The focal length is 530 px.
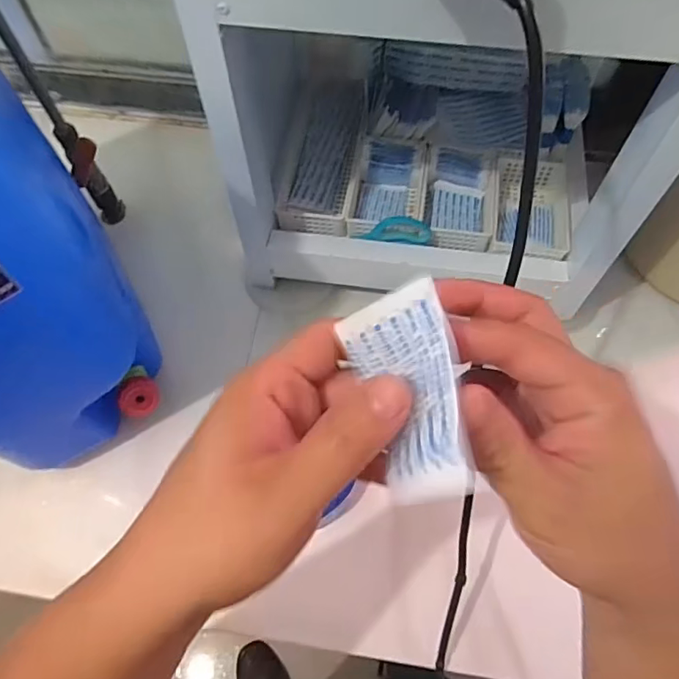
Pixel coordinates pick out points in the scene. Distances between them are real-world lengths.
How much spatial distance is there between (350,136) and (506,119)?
0.181 m

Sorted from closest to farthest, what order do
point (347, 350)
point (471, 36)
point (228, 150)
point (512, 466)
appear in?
point (512, 466) → point (347, 350) → point (471, 36) → point (228, 150)

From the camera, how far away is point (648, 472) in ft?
0.656

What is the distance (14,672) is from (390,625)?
334mm

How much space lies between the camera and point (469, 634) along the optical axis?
464mm

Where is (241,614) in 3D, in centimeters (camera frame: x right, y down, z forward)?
(-8.6, 24.2, 46.5)

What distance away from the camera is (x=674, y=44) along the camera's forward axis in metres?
0.308

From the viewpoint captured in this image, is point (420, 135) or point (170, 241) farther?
point (170, 241)

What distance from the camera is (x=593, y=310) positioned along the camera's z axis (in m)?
0.596

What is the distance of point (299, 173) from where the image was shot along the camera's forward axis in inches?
24.05

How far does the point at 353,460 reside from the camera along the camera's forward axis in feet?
0.629

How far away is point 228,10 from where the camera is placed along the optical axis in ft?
1.093

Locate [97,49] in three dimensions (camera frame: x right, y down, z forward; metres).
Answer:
(-0.321, -0.384, 0.700)

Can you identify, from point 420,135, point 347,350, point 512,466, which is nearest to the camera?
point 512,466

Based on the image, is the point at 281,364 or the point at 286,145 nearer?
the point at 281,364

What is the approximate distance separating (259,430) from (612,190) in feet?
1.245

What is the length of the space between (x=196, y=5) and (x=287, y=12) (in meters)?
0.057

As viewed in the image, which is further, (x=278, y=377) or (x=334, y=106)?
(x=334, y=106)

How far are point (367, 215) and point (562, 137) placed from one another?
222 mm

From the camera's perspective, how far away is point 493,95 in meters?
0.611

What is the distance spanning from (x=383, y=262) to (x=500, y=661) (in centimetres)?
37.5

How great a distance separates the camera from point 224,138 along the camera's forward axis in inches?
16.66

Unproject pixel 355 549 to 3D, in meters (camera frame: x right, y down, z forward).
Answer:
(0.015, 0.196, 0.493)
